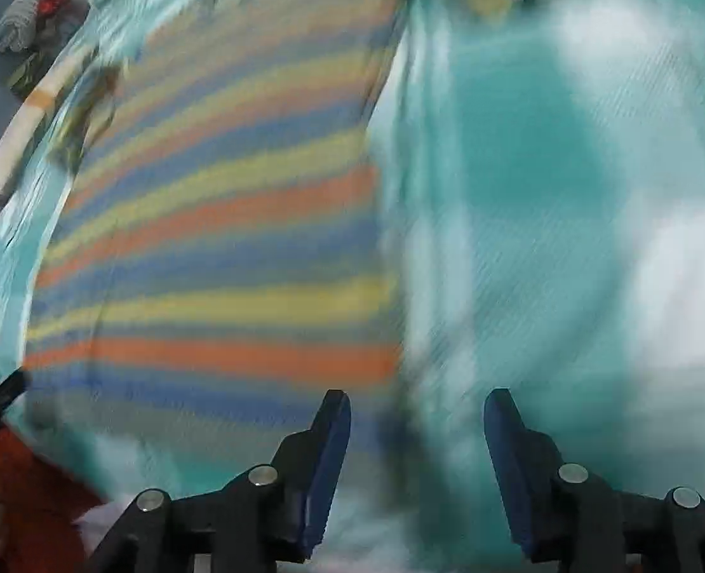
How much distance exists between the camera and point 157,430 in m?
0.193

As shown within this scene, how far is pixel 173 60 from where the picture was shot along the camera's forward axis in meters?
0.349

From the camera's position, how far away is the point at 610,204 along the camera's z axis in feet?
0.448

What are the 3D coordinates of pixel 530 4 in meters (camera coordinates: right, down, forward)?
(0.111, -0.196, 0.195)

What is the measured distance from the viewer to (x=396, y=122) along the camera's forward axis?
0.192 metres

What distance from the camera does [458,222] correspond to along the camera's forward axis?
0.527ft

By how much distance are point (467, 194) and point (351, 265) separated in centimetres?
6.0

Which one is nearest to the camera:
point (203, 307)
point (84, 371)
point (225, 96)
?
point (203, 307)

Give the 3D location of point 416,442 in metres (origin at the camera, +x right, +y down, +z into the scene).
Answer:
(0.024, 0.060, 0.141)

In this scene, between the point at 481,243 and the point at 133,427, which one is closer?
the point at 481,243

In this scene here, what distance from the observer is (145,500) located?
6.9 centimetres

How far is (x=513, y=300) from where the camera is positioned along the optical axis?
0.142 metres

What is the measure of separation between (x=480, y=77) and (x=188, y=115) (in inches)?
8.81

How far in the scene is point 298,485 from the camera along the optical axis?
0.251 feet

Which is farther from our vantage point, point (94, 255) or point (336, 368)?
point (94, 255)

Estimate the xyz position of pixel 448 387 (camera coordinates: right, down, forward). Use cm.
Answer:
(3.6, 3.9, 14.3)

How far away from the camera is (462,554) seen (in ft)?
0.411

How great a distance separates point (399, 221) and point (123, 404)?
7.74 inches

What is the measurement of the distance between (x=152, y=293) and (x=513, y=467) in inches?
8.50

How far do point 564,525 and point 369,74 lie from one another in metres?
0.241

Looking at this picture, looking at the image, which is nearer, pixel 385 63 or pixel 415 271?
pixel 415 271

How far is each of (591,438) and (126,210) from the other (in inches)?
12.77

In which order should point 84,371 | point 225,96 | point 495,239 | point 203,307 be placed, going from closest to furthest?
point 495,239 < point 203,307 < point 84,371 < point 225,96
